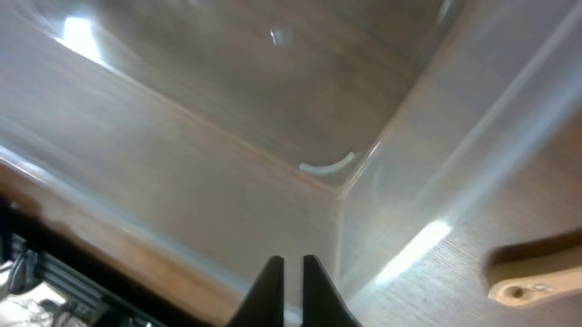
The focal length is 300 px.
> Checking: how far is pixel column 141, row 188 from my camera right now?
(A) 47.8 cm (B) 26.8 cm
B
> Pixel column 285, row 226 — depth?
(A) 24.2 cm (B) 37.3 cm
A
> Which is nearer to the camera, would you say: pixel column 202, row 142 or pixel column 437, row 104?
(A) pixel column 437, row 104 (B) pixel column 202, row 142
A
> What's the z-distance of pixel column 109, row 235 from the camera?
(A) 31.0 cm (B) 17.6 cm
A
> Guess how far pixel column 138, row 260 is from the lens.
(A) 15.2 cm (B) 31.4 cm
B
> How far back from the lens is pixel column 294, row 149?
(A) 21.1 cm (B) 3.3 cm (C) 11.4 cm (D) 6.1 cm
A
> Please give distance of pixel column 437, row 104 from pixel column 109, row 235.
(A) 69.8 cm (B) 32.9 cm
B
